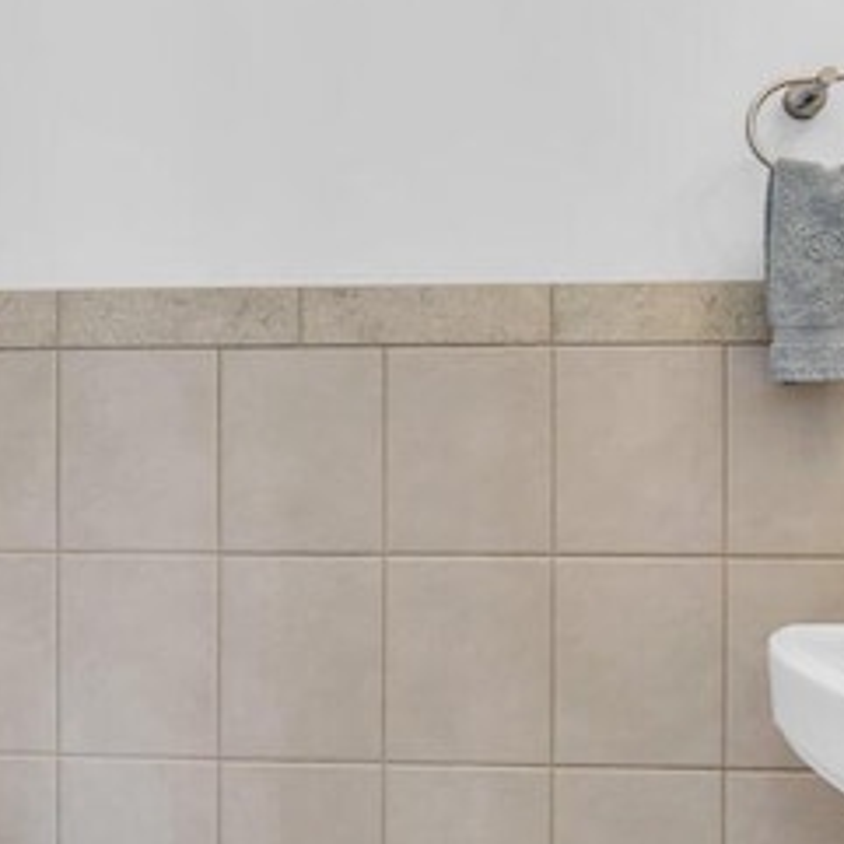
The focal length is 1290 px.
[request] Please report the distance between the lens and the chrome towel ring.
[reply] 1.21 m
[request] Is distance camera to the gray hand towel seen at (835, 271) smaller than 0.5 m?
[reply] no
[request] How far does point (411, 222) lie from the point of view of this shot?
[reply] 1.24 m
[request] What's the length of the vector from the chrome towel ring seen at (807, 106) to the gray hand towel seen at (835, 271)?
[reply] 0.17 m
